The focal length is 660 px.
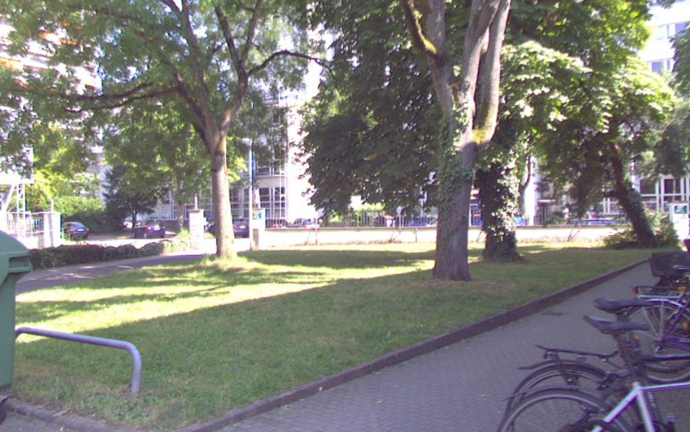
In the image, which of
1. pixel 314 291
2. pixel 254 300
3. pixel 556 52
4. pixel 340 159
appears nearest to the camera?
pixel 254 300

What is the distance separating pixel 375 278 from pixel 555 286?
3.41 m

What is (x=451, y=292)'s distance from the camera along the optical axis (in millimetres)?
10520

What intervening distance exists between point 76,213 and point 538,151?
161 ft

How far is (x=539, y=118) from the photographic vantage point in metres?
18.3

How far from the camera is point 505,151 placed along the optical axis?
1578cm

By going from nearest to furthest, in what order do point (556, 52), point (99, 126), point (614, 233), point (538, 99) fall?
point (556, 52), point (538, 99), point (99, 126), point (614, 233)

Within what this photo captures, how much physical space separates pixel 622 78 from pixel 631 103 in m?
0.83

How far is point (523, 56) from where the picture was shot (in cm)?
1455

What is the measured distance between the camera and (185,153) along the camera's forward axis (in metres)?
25.2

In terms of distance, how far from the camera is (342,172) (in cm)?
1908

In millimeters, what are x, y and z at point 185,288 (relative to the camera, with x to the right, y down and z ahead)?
(-3058, 1356, 12396)

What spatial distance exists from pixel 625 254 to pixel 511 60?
9534mm

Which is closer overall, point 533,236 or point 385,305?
point 385,305

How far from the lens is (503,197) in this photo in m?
18.1

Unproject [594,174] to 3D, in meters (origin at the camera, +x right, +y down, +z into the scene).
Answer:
(7.78, -1.28, 21.22)

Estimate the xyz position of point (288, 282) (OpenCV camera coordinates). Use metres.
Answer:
(-1.14, 1.29, 13.01)

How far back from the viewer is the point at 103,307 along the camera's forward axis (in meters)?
9.82

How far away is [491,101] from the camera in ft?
40.1

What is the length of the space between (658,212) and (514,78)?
44.8 ft

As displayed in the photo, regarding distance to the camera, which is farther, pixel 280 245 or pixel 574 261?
pixel 280 245

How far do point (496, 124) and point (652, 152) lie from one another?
39.7 feet

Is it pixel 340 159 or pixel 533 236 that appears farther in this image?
pixel 533 236
